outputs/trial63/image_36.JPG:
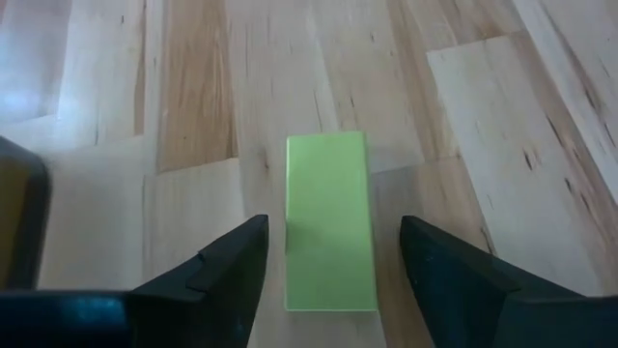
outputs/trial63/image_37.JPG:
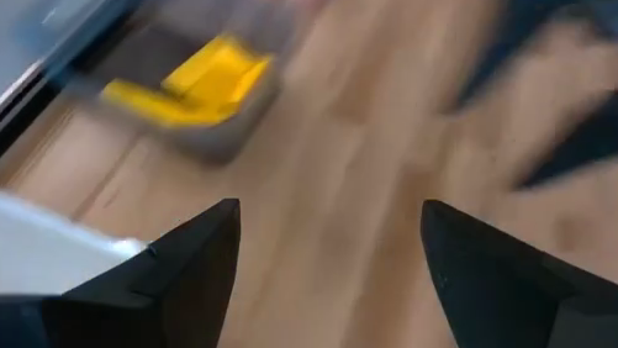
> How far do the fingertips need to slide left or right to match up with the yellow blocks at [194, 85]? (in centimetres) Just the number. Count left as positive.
10.6
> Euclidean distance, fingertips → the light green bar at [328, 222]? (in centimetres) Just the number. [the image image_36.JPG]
0.9
